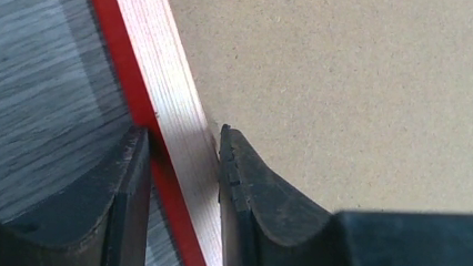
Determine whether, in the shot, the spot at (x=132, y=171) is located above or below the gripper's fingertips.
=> below
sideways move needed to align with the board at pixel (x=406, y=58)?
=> right: 9.1 centimetres
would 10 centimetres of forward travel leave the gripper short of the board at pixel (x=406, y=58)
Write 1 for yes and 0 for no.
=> 0
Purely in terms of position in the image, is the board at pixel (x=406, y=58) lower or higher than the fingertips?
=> higher
